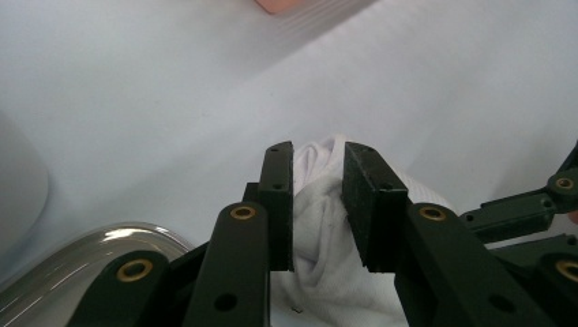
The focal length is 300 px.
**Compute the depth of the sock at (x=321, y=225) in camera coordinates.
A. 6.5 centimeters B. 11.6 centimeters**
B

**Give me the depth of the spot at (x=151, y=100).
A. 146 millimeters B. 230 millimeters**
A

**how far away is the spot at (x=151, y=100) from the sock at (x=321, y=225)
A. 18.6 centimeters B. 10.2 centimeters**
B

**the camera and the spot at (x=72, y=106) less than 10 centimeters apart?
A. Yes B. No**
B

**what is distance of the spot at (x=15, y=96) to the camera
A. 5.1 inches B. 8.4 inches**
A

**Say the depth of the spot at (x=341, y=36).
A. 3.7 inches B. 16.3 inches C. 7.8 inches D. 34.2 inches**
C

